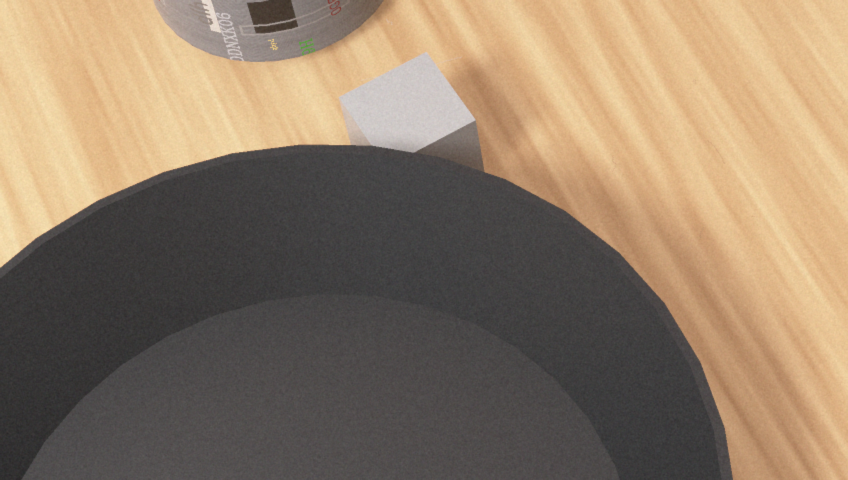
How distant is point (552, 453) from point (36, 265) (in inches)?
6.27

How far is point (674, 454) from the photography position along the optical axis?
61.3 centimetres

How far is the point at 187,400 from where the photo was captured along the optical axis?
2.193 feet

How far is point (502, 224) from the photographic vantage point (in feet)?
2.13

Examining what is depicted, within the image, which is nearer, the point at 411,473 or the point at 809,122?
the point at 411,473

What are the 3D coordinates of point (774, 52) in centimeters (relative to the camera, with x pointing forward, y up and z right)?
(71.6, 6.0, 11.1)

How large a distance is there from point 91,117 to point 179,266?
0.09 m

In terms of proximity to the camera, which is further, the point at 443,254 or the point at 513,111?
the point at 513,111

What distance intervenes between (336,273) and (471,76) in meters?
0.09

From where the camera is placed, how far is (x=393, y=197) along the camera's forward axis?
66.2cm

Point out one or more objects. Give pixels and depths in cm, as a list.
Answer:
- block (413, 114): 68.1 cm

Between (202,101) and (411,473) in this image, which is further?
(202,101)

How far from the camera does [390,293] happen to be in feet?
2.22

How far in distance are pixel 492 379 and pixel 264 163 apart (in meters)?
0.09

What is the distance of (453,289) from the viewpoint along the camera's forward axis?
0.67 meters

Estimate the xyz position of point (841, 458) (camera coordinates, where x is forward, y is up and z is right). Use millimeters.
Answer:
(637, -62, 118)

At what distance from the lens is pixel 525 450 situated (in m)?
0.65

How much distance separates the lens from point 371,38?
0.74 metres
